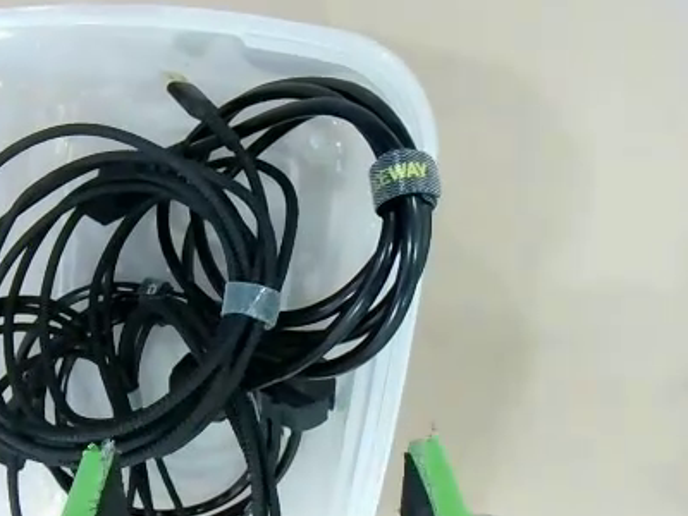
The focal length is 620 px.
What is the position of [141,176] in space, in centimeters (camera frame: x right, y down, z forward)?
(-7.1, -3.0, 21.1)

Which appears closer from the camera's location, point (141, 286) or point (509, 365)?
point (141, 286)

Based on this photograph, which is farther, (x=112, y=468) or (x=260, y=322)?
(x=260, y=322)

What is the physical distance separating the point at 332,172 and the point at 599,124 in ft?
0.459

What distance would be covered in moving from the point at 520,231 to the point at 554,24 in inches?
4.20

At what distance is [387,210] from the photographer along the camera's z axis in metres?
0.171

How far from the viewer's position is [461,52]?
291mm

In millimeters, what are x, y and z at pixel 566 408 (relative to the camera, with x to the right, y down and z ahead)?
(129, 83, 334)

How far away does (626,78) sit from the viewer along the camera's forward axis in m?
0.294

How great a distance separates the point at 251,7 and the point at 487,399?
0.238 m

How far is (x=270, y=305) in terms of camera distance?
19.2 cm

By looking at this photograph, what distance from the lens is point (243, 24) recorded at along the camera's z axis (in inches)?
6.96

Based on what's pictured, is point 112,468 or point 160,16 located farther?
point 160,16

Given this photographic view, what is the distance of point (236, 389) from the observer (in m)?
0.195

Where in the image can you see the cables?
(183,332)

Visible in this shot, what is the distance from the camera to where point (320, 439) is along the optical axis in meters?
0.325

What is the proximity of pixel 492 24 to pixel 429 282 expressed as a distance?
134mm

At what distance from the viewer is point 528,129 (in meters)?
0.300
